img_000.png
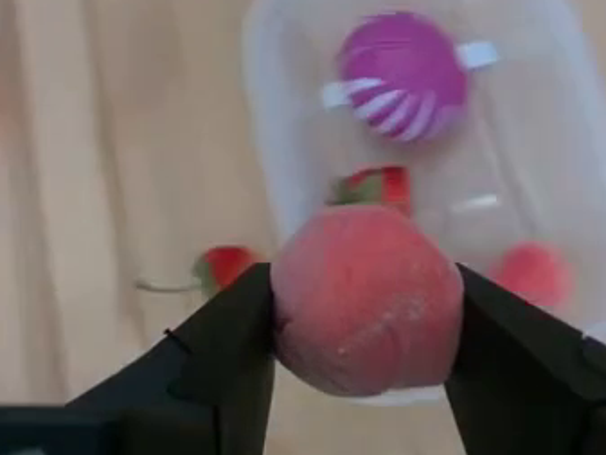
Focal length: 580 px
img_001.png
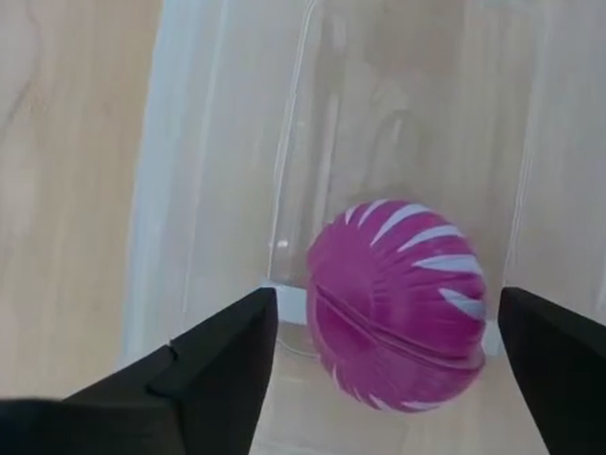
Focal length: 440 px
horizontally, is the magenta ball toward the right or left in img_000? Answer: right
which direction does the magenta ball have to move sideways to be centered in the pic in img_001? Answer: left
